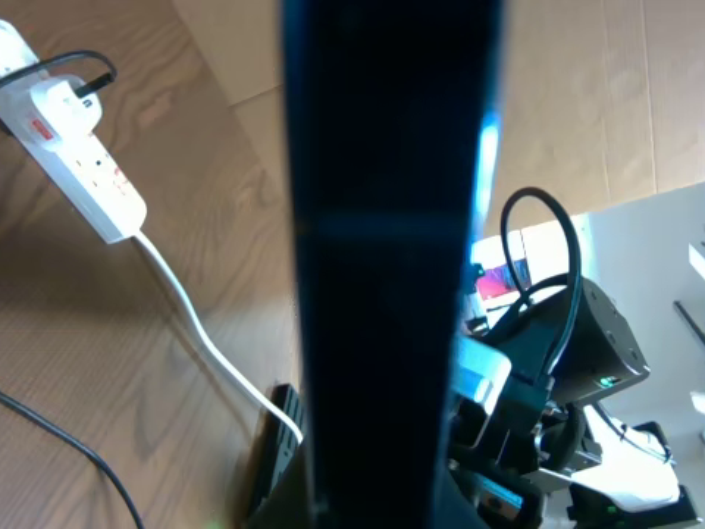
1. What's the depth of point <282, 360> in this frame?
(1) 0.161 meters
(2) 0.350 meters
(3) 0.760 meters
(3)
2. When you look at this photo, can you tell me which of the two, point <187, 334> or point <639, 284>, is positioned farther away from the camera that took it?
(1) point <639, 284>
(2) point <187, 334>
(1)
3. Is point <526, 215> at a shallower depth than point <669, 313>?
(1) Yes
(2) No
(1)
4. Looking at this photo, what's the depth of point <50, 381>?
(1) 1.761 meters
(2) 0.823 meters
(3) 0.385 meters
(3)
